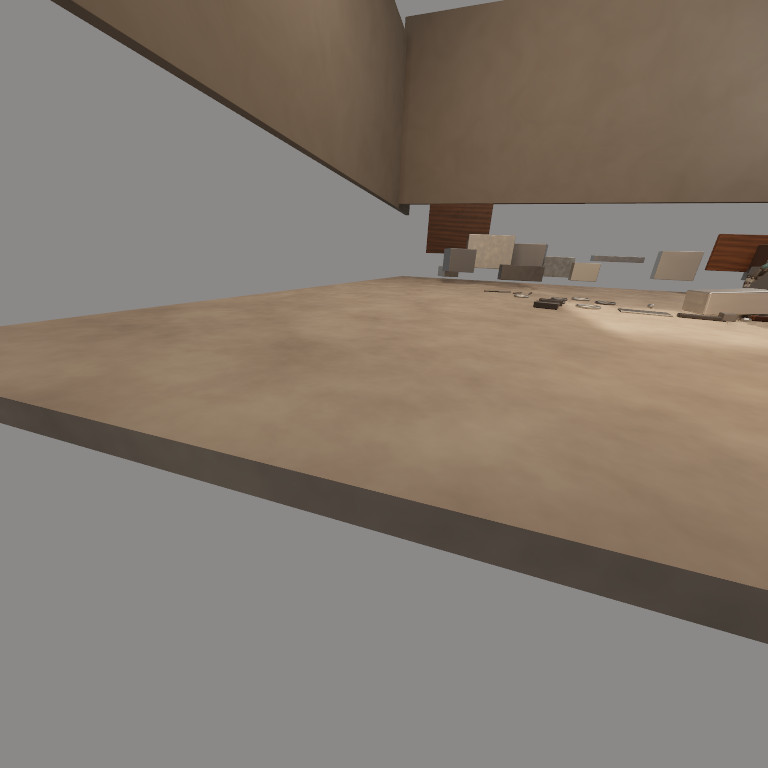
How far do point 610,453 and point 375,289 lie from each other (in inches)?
84.44

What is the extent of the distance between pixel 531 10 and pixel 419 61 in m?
1.149

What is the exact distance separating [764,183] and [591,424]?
15.542 ft

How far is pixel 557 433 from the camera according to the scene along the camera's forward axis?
415mm

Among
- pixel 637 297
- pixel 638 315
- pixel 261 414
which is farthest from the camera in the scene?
pixel 637 297

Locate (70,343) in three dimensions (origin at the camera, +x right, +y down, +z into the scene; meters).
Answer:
(-0.715, -0.092, 0.706)

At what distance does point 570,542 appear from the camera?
9.96 inches

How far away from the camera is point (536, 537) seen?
261mm

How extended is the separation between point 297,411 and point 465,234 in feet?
13.069

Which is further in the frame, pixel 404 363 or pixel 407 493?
pixel 404 363

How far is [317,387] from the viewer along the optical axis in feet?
1.730

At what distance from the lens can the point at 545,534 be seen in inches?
10.13

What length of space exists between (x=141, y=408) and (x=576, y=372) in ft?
2.581

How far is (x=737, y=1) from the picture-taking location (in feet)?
8.883

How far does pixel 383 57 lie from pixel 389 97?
316mm

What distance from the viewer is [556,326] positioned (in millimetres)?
1177

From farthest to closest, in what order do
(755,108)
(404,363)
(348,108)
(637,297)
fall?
(755,108) > (637,297) > (348,108) > (404,363)

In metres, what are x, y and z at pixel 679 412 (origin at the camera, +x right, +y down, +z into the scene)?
(0.471, 0.045, 0.494)

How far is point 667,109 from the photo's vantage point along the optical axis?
3052mm

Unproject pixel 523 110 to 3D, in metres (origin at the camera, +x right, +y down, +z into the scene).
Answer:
(1.519, -2.977, 3.373)

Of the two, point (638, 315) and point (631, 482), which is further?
point (638, 315)

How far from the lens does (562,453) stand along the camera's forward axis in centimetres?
37.0

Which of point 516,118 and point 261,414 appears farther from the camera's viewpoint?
point 516,118
